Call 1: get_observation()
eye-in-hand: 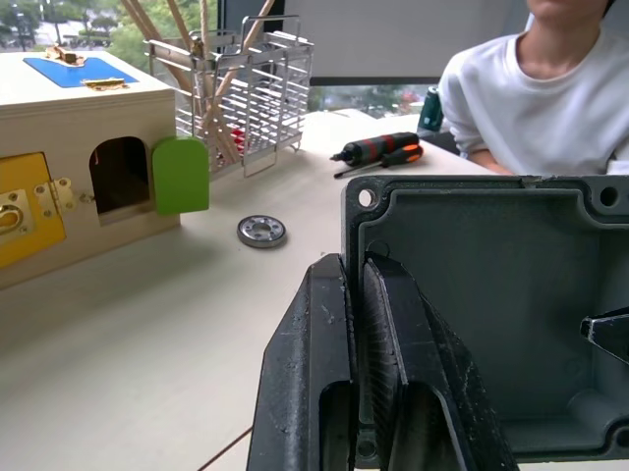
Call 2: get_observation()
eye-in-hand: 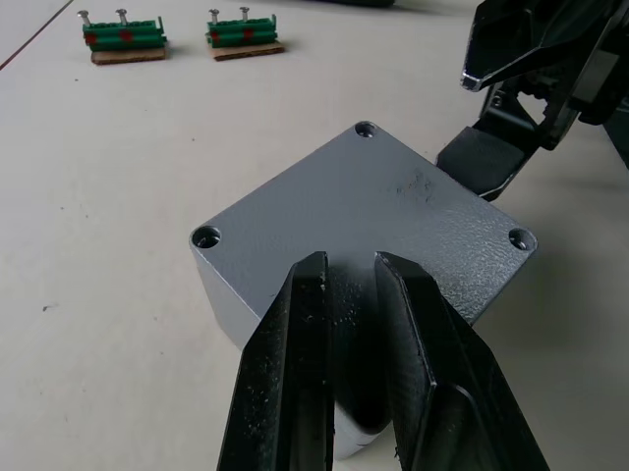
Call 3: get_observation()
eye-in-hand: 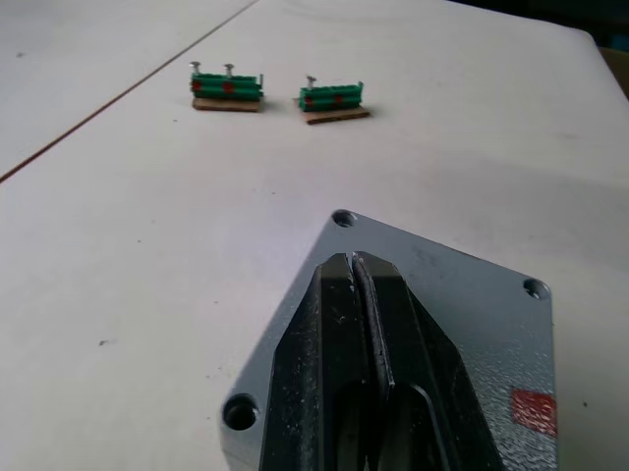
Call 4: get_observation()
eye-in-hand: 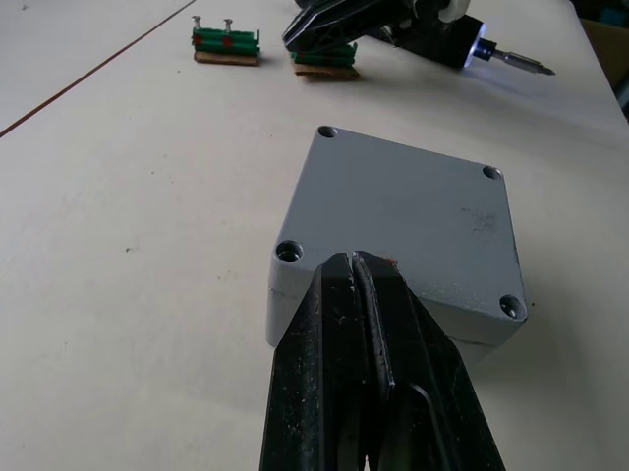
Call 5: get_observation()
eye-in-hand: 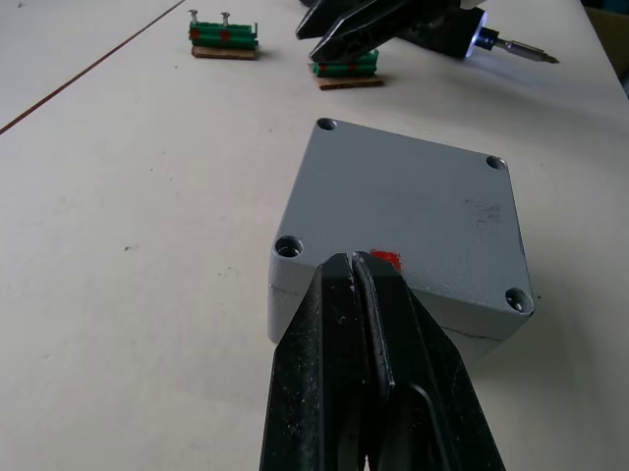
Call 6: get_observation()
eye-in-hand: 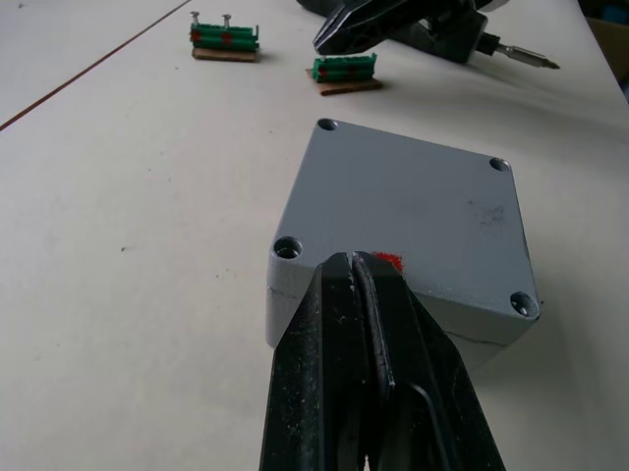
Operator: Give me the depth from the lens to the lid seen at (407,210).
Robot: 120mm
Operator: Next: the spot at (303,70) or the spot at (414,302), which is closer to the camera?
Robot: The spot at (414,302)
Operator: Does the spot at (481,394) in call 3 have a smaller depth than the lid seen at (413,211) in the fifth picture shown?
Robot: Yep
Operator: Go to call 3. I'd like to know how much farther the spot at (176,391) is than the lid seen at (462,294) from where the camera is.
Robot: 24mm
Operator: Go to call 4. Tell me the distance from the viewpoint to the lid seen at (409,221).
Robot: 124mm
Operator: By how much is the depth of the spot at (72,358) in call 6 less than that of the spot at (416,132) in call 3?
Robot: 136mm
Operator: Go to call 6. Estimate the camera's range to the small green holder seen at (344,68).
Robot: 264mm
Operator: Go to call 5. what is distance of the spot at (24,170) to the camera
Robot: 189mm
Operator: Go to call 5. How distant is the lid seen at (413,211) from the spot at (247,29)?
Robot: 216mm
